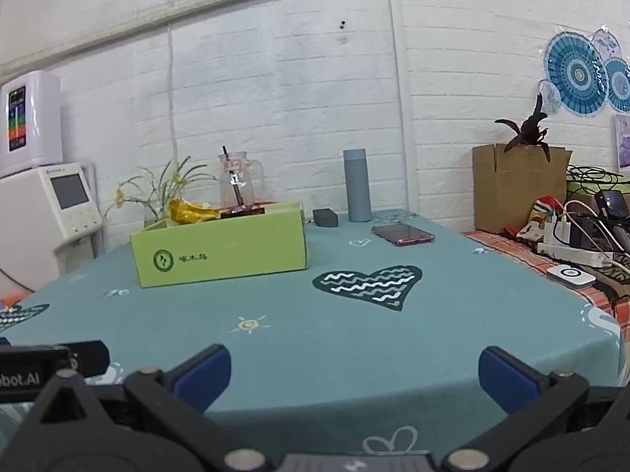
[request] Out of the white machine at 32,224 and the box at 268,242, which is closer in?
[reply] The box.
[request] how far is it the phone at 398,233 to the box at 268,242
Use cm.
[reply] It's about 27.9 centimetres.
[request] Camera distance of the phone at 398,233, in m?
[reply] I'd estimate 0.740 metres.
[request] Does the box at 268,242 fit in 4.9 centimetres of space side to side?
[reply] No
